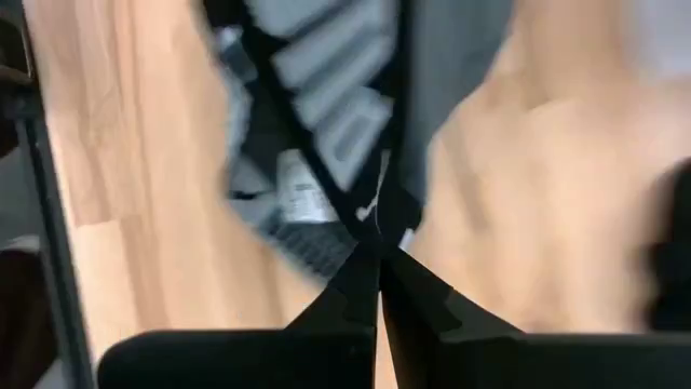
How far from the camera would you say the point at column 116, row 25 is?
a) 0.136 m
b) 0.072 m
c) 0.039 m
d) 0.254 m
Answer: d
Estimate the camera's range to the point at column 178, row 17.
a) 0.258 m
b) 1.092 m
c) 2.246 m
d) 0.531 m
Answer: a
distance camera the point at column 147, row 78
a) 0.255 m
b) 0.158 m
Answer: a
